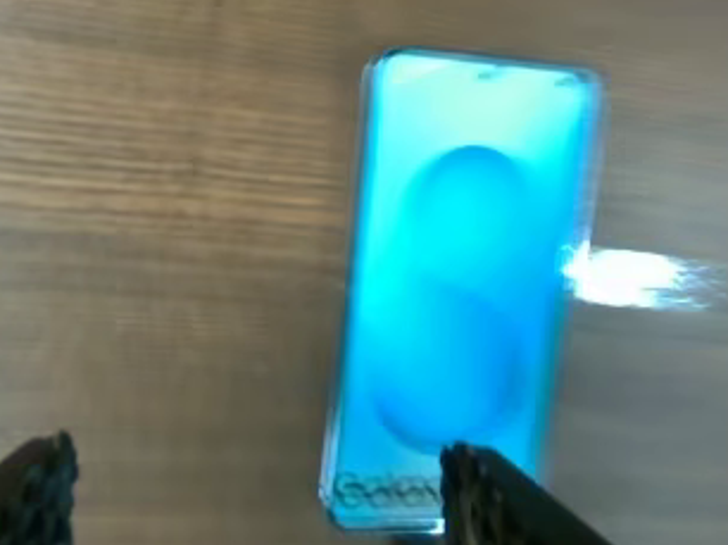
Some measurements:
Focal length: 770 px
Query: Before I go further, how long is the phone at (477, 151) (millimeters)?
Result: Tip to tip, the phone at (477, 151) measures about 147 mm.
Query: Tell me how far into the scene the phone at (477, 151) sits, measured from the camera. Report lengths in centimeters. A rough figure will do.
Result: The phone at (477, 151) is at a depth of 23 cm.
